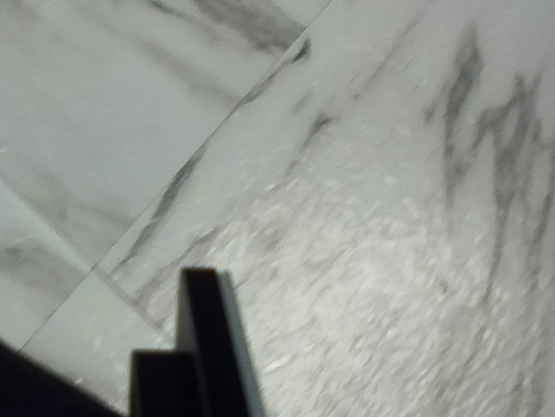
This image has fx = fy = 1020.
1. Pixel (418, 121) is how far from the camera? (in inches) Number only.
16.9
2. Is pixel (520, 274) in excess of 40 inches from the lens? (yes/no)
No
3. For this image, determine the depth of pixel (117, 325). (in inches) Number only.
13.6
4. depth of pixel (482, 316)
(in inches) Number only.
16.6
